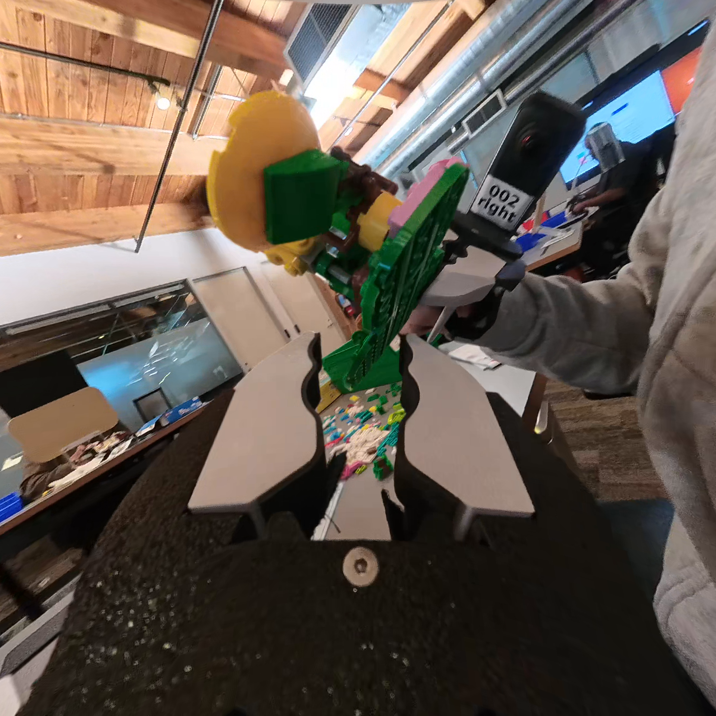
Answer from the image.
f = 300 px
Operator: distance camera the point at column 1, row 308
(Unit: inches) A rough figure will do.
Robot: Approximately 114 in
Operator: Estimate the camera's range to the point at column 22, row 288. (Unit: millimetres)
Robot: Approximately 3032 mm
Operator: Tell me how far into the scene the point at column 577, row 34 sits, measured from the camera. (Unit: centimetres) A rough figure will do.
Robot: Approximately 431 cm
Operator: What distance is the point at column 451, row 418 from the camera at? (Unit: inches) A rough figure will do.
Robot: Approximately 3 in
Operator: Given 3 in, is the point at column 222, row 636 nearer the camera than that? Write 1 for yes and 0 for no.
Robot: 1
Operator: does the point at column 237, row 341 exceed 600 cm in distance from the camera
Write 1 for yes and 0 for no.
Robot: 0
